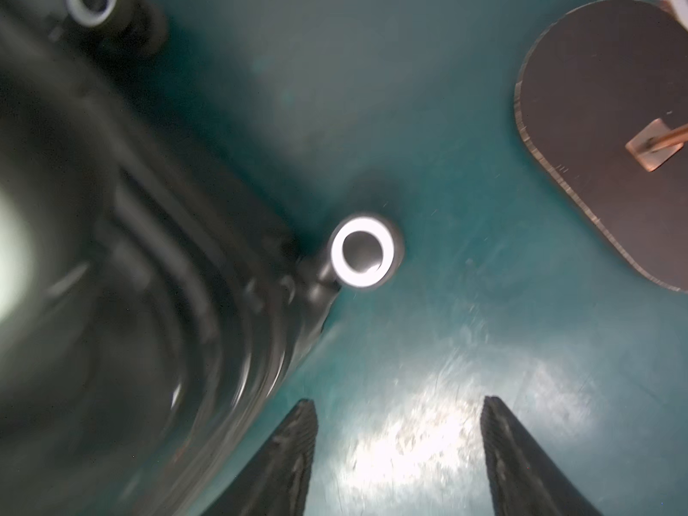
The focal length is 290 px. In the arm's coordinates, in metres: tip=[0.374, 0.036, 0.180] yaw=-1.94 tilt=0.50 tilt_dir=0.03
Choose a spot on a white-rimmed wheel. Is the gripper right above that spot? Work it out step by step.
White-rimmed wheel: at (362, 253)
Going straight down, the gripper lands at: (426, 316)
Gap right in the image ≈ -0.045 m
Gap up in the image ≈ 0.053 m
Image right, in the arm's axes = (cos(yaw), sin(yaw)) = (cos(-1.94), sin(-1.94)) = (-0.361, -0.933)
Image up, in the arm's axes = (-sin(yaw), cos(yaw)) = (0.933, -0.361)
Move = gap right × image right + gap up × image up = -0.045 × (-0.361, -0.933) + 0.053 × (0.933, -0.361) = (0.066, 0.023) m
Target = tip + move = (0.374, 0.036) + (0.066, 0.023) = (0.440, 0.059) m
Length of the move = √(0.066² + 0.023²) = 0.070 m
Lined up (within 0.02 m)? 0.070 ≥ 0.02, so no
